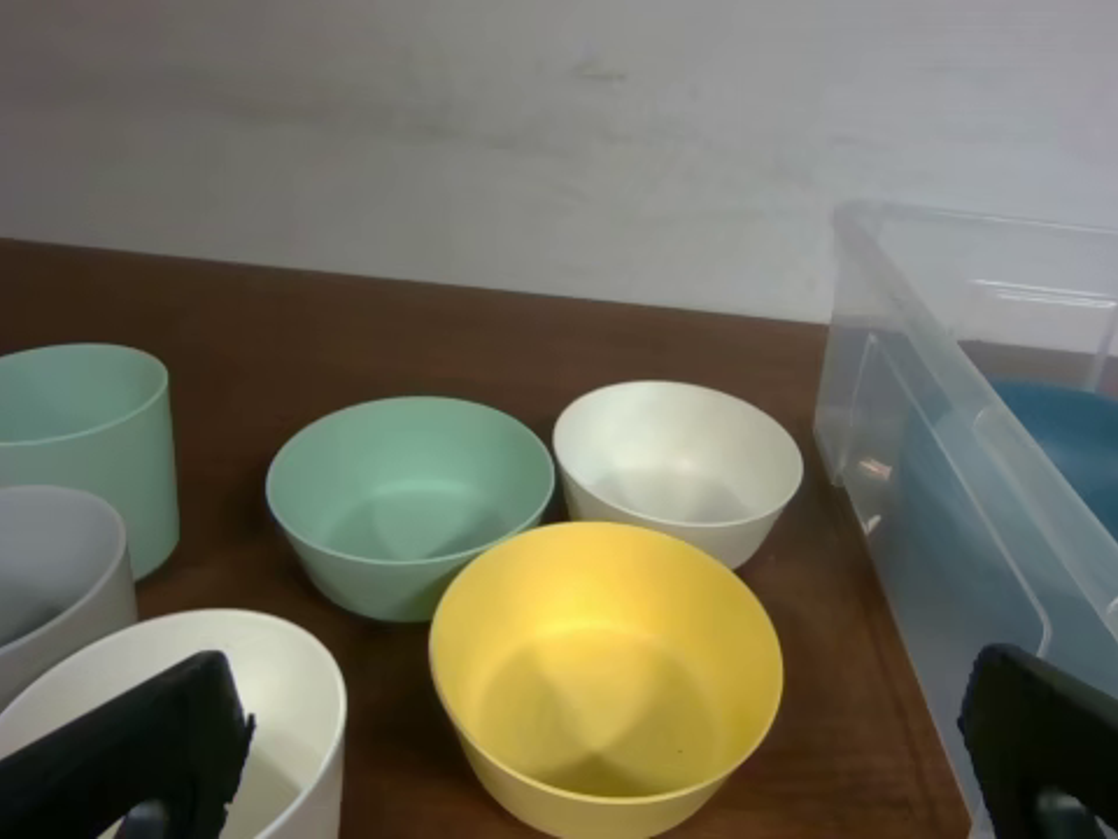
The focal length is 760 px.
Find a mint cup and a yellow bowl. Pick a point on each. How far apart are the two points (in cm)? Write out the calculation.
Mint cup: pixel (47, 418), depth ~ 31.2 cm
Yellow bowl: pixel (602, 637), depth ~ 30.7 cm
Gap across the image ~ 24.8 cm
Depth gap = 31.2 - 30.7 = 0.5 cm
Straight-line distance = sqrt(gap across the image**2 + depth gap**2) = sqrt(24.8**2 + 0.5**2) = 24.8 cm
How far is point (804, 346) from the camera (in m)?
0.581
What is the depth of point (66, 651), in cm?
19.9
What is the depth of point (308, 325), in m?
0.535
